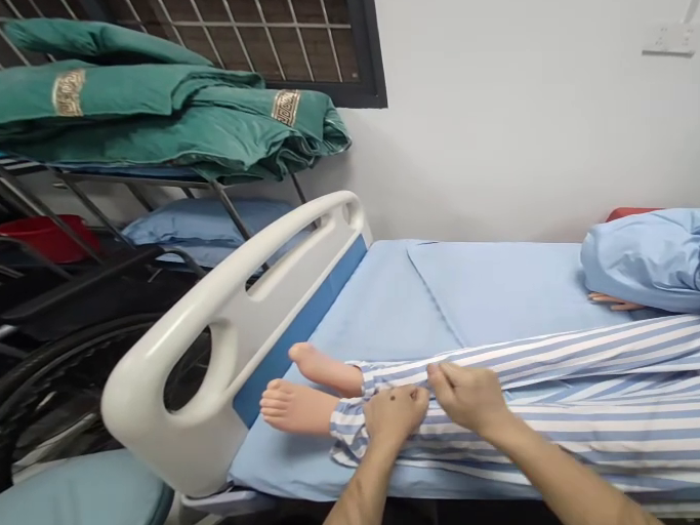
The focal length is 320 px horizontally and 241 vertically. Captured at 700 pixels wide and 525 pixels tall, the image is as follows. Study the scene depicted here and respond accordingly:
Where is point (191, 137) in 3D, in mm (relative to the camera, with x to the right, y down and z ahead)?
(-352, -395, 1028)

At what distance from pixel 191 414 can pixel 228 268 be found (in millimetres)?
258

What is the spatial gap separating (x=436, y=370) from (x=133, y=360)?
1.090ft

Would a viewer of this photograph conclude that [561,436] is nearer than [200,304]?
Yes

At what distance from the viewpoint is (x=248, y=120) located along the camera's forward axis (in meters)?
1.11

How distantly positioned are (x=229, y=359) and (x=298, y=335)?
17.4 centimetres

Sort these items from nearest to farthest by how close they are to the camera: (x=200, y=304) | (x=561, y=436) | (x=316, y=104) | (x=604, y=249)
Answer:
(x=561, y=436)
(x=200, y=304)
(x=604, y=249)
(x=316, y=104)

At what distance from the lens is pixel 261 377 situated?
58.8cm

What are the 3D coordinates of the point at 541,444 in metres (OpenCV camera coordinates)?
(0.181, 0.239, 0.254)

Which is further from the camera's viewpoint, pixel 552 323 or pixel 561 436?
pixel 552 323

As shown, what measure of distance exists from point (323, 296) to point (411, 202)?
87.3 cm

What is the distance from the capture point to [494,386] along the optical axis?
311 mm

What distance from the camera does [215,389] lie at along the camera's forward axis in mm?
524

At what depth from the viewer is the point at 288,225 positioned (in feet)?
2.32

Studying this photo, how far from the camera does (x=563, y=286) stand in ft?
2.46

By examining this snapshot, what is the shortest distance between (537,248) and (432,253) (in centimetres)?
37.0

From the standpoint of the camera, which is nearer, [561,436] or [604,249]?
[561,436]

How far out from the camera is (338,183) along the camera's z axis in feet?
4.98

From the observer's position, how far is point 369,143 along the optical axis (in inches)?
54.78

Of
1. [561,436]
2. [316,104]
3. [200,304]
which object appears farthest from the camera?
[316,104]

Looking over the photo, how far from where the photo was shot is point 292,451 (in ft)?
1.65

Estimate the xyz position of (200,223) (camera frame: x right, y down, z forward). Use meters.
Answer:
(-0.520, -0.182, 1.531)

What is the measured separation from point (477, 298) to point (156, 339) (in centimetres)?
60.7
